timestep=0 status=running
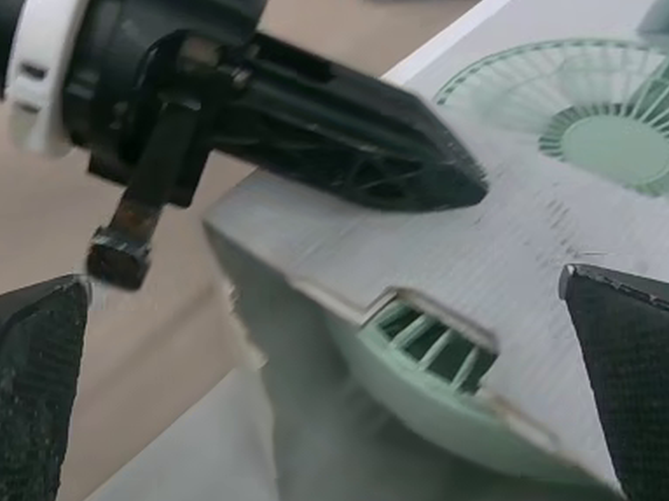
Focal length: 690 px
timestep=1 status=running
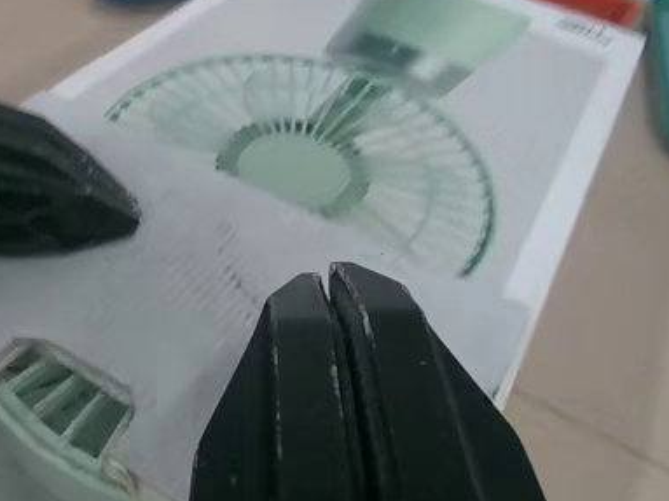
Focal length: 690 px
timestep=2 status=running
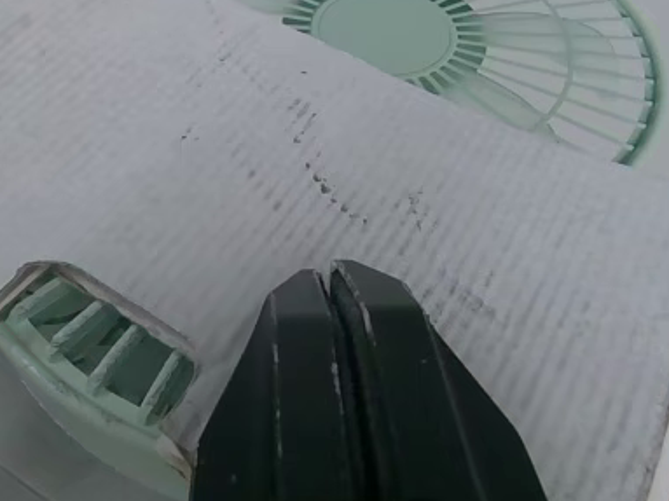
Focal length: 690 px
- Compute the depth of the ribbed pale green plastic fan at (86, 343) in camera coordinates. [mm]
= 103
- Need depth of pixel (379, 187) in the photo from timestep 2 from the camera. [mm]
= 117
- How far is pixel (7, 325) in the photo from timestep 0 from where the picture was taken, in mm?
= 71
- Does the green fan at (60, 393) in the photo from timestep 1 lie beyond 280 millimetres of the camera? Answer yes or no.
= No
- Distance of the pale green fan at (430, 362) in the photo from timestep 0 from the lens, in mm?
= 165
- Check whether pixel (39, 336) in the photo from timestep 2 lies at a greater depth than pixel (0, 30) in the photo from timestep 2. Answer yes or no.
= No
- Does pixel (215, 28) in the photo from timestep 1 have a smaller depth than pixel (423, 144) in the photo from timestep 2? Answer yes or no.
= No
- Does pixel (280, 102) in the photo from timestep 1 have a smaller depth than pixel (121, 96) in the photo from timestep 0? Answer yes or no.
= No
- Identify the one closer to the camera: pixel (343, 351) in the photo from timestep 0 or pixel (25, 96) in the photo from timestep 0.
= pixel (25, 96) in the photo from timestep 0
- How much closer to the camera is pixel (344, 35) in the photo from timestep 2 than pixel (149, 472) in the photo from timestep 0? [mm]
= 86
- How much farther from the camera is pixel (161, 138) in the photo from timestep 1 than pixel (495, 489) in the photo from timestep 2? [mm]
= 126
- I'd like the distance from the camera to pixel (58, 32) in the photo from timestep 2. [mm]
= 133
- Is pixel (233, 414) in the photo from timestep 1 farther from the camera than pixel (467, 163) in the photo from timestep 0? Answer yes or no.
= No
